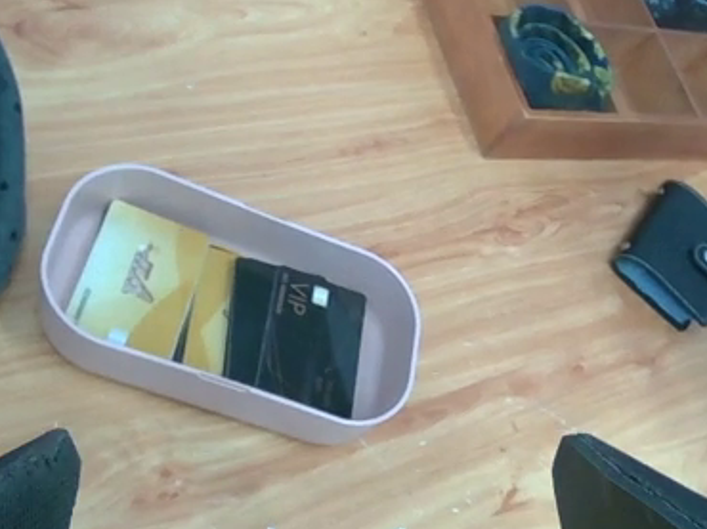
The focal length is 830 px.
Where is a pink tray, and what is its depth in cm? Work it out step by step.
Location: (253, 233)
Edge pixels: (195, 403), (268, 214)
Size in pixels = √((268 - 195)² + (403 - 214)²) = 203 px
Real size ≈ 10.8 cm
Depth = focal length · real size / size in pixels = 830 · 10.8 / 203 = 44.2 cm
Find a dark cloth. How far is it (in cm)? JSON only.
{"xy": [553, 48], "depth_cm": 55.9}
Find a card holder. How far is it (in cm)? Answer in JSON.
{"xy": [675, 262], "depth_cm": 57.6}
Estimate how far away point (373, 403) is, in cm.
44.2
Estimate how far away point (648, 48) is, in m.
0.653
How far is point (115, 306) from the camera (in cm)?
40.6
